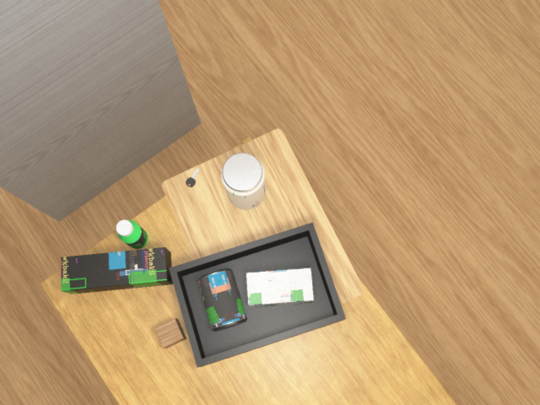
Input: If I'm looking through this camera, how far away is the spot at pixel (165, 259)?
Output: 1.27 m
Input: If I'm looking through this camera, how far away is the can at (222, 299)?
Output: 1.24 m
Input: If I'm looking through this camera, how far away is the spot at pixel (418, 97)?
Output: 2.14 m
